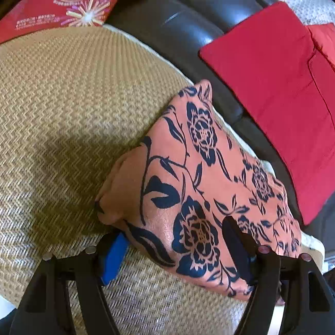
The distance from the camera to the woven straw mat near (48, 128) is 11.5 cm.
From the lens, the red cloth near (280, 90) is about 35.8 cm away.
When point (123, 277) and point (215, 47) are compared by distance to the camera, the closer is point (123, 277).
